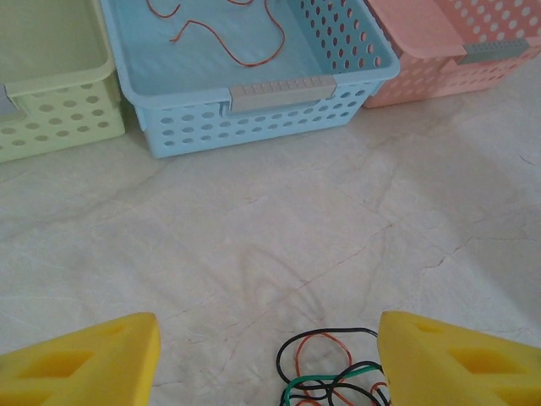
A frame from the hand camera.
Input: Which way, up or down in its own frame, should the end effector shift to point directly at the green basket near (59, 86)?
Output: up
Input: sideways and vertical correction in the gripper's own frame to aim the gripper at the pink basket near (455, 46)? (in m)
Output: right 0.162, up 0.070
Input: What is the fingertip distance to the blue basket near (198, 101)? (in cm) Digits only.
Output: 15.9
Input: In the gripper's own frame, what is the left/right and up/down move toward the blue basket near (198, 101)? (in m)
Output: left 0.043, up 0.039
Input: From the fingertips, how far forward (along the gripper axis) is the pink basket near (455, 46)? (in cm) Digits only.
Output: 24.4
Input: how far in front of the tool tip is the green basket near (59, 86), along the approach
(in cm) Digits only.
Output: 14.0
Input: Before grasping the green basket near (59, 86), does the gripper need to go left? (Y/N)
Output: Y
